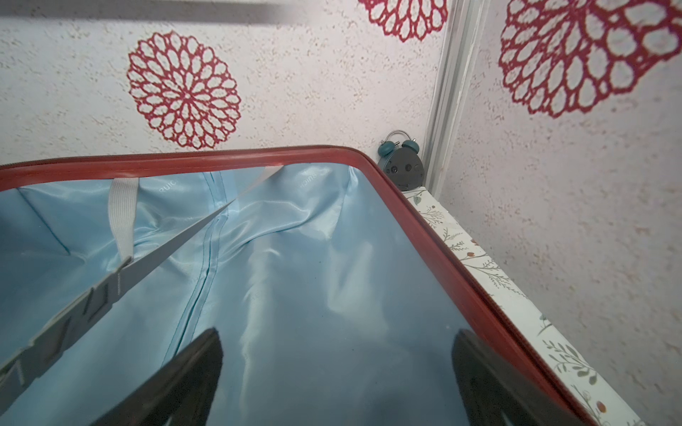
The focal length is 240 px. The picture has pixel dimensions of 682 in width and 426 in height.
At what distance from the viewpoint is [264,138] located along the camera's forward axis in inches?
17.49

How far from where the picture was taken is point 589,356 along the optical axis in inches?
10.27

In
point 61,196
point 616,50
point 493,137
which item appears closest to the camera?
point 616,50

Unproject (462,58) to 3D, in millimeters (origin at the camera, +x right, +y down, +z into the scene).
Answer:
(209, -236, 400)

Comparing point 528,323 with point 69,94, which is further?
point 69,94

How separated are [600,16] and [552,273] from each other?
0.257 metres

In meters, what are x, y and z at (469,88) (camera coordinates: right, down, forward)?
(0.225, -0.193, 0.408)

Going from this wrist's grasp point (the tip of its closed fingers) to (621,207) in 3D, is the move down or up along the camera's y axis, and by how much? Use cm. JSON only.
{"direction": "up", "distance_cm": 5.2}

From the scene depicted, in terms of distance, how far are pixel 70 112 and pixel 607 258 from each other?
0.734 meters

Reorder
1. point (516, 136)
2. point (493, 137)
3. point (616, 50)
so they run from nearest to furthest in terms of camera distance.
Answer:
1. point (616, 50)
2. point (516, 136)
3. point (493, 137)

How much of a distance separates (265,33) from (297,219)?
0.279 meters

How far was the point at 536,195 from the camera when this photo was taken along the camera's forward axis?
308mm

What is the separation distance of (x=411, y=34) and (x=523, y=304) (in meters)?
0.406

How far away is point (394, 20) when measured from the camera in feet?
1.268

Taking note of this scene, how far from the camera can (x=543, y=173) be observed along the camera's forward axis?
0.975 feet

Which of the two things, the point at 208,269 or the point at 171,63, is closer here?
the point at 208,269

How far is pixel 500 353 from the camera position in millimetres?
147

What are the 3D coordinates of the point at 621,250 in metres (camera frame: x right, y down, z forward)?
(0.273, 0.037, 0.230)

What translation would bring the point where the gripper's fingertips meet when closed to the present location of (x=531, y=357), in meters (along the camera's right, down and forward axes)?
(0.112, 0.030, 0.043)

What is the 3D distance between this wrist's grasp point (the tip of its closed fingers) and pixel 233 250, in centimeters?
23.9

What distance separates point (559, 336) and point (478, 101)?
322 mm

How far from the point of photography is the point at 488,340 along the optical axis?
155 millimetres

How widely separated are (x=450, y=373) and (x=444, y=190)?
1.241 feet

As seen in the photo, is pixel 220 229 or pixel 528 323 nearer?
pixel 528 323

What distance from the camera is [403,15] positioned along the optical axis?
0.385m

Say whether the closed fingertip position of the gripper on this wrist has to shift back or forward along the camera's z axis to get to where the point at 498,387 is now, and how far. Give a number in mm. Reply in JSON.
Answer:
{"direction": "back", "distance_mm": 24}

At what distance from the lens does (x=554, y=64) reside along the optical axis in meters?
0.275
